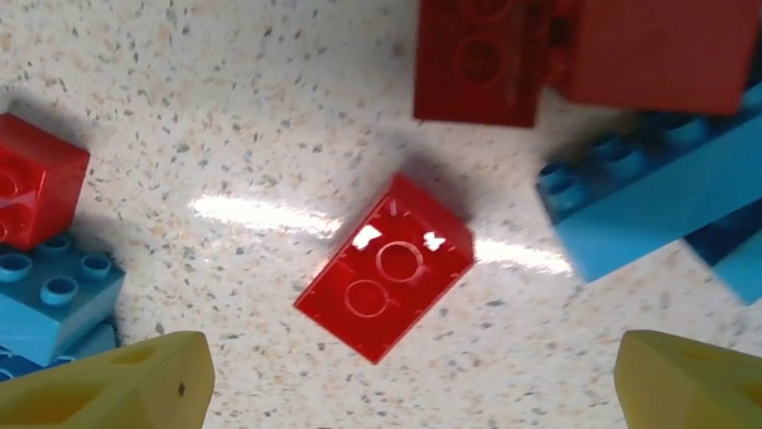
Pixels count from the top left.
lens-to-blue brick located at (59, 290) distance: 156 millimetres
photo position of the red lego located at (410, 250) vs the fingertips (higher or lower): higher
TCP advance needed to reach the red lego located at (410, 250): 48 millimetres
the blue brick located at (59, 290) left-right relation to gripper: left
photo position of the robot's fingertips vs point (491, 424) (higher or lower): higher
